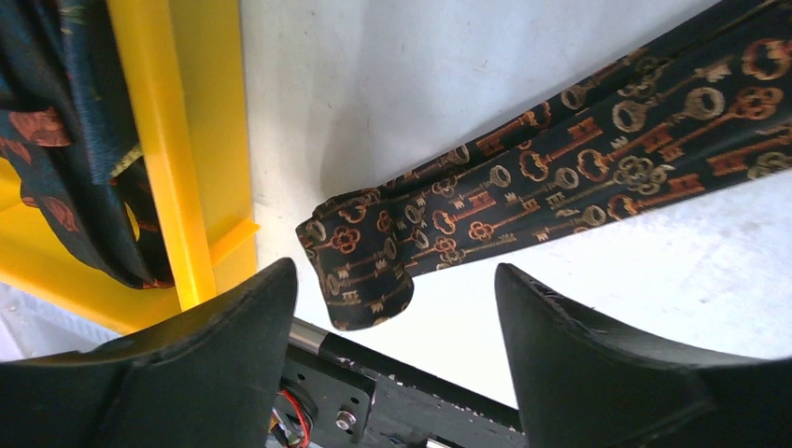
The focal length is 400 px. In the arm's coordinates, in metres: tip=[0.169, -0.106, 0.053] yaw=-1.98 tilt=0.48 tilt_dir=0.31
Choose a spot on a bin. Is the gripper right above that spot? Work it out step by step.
Bin: pixel (173, 140)
Spot straight below the gripper: (394, 268)
Gap right in the image ≈ -0.075 m
Gap up in the image ≈ 0.047 m
Image right, in the arm's axes = (cos(yaw), sin(yaw)) = (cos(-1.98), sin(-1.98)) = (-0.398, -0.917)
Image up, in the arm's axes = (-sin(yaw), cos(yaw)) = (0.917, -0.398)
Move = gap right × image right + gap up × image up = -0.075 × (-0.398, -0.917) + 0.047 × (0.917, -0.398) = (0.073, 0.050) m
Target = tip + move = (0.169, -0.106) + (0.073, 0.050) = (0.242, -0.056) m
Distance to move = √(0.073² + 0.050²) = 0.088 m
Lined up (within 0.02 m)? 0.088 ≥ 0.02, so no
